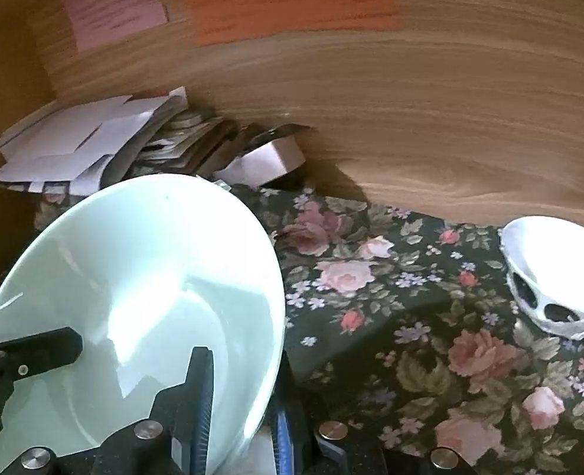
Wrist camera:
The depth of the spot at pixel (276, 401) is 8.9 cm.
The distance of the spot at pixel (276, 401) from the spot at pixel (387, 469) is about 3.7 cm.
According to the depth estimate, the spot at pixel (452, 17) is 25.8 cm from the camera.
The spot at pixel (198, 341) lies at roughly 14.6 cm from the camera.
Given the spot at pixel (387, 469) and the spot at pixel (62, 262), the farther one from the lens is the spot at pixel (62, 262).
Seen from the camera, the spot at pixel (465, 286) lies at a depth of 30.7 cm.
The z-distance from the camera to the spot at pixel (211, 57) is 35.2 cm.
